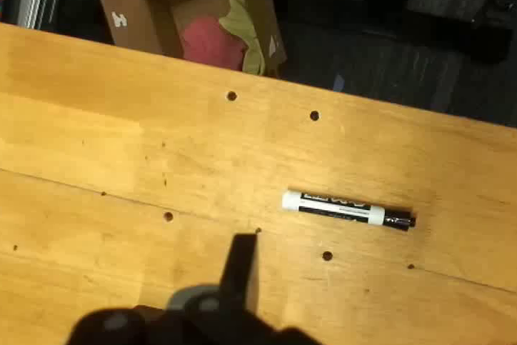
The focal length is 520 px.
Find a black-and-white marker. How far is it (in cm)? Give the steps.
Location: (343, 207)
Opposite edges: (282, 199), (414, 221)
Size in pixels = sqrt((414 - 282)**2 + (221 - 199)**2) = 134 px
Real size ~ 12.0 cm
Distance from the camera = focal length * real size / size in pixels = 520 * 12.0 / 134 = 46.6 cm
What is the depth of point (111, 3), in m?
1.12
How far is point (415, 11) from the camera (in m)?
1.31
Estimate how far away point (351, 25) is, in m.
1.32
